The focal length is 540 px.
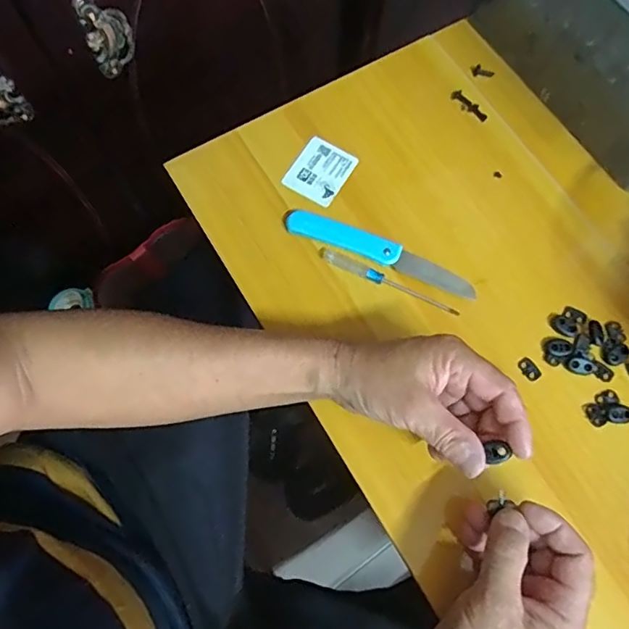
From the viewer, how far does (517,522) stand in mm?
344

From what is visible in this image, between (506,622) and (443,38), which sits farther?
(443,38)

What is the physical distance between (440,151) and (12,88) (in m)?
0.394

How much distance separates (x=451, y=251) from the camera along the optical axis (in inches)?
18.30

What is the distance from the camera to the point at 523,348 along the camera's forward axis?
1.441ft

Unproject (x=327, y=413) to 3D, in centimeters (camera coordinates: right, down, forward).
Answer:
(1.0, 7.6, 41.5)

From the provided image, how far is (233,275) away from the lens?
0.455 m

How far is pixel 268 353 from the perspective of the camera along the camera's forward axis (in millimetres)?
371

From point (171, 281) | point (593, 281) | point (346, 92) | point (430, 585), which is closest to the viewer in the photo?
point (430, 585)

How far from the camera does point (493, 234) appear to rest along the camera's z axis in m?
0.472

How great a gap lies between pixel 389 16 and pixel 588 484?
0.559 meters

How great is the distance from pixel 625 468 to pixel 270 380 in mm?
282

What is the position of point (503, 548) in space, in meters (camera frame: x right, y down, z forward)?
(0.116, 0.143, 0.329)

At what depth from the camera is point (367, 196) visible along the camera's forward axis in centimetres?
48.2

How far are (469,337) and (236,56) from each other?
469 mm

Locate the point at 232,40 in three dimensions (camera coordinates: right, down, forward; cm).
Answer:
(-9.9, -33.3, 65.2)

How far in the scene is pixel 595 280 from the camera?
1.507 feet

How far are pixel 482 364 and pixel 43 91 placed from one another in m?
0.476

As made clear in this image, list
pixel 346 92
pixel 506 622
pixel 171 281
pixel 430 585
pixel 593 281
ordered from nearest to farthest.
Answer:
pixel 506 622
pixel 430 585
pixel 593 281
pixel 346 92
pixel 171 281

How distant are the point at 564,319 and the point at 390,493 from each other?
0.205 m

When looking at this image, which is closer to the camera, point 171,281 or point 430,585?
point 430,585

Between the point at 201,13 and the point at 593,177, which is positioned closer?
the point at 593,177

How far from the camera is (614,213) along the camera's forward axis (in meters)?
0.481
